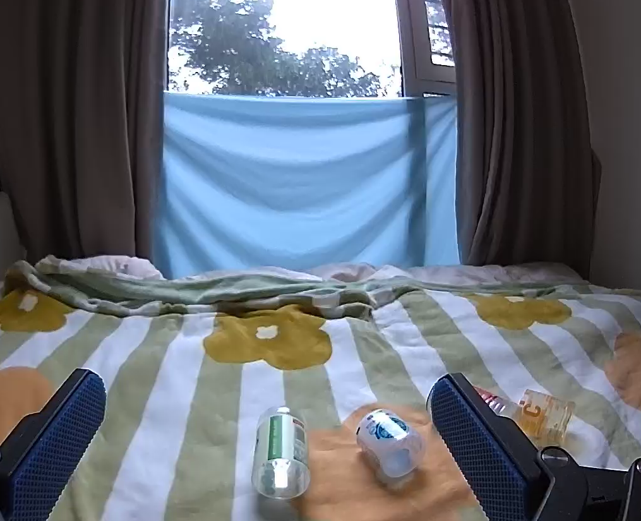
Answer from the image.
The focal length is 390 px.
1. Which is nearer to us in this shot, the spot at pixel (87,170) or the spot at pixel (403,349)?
The spot at pixel (403,349) is closest.
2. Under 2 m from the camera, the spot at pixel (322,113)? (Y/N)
Y
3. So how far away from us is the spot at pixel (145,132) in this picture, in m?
About 0.996 m.
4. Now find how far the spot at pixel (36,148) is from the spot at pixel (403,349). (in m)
Around 1.179 m.
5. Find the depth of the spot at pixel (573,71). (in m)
I'd estimate 1.263 m.
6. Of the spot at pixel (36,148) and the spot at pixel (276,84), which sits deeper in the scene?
It's the spot at pixel (276,84).
